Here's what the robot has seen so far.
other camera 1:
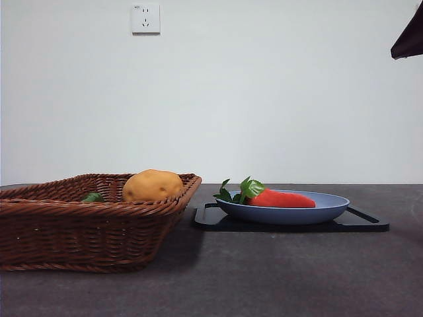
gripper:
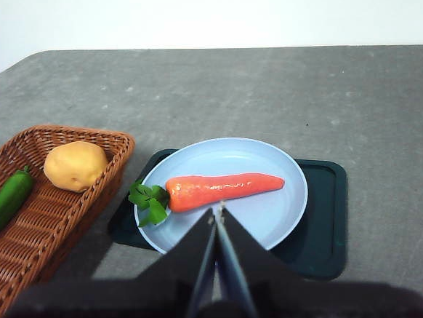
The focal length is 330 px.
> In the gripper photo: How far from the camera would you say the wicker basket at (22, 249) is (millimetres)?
Roughly 382 millimeters.
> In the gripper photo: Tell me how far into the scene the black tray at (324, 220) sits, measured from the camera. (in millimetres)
Depth: 357 millimeters.
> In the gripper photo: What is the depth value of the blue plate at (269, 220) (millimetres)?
Close to 362 millimeters.
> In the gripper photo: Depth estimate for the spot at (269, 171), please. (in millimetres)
Roughly 411 millimeters from the viewpoint.
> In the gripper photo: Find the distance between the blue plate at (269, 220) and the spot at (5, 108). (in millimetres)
approx 634 millimeters
